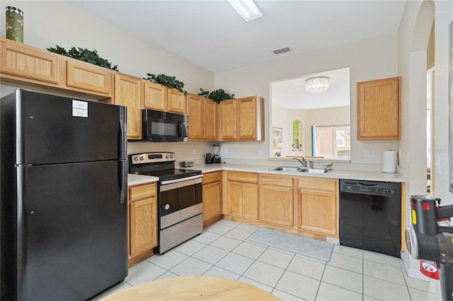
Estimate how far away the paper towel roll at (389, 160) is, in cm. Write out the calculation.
Edge pixels: (390, 150), (389, 173)
True size ≈ 28.9 cm
Size in pixels = √((390 − 389)² + (173 − 150)²) = 23 px
Focal length ≈ 220 px
Depth = focal length × true size ÷ size in pixels = 220 × 28.9 ÷ 23 = 276.4 cm
